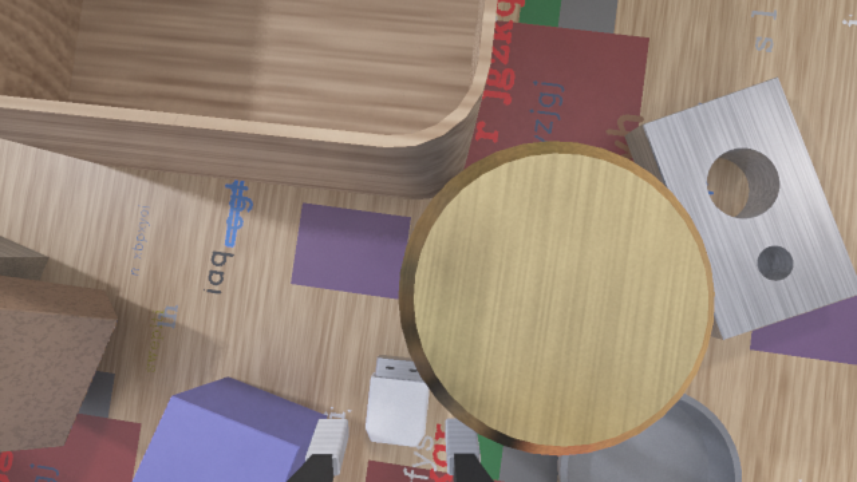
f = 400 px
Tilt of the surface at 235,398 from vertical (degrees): 8 degrees
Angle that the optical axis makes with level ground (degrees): 87 degrees
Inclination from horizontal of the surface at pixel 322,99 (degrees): 0 degrees
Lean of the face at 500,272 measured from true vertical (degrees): 90 degrees
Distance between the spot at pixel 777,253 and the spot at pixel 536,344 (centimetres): 16.8cm
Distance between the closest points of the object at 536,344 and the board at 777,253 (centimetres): 4.7cm
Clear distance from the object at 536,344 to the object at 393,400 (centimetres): 1.7cm
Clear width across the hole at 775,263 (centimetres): 1.6cm
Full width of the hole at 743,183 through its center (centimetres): 3.2cm
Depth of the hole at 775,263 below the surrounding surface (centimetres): 1.2cm
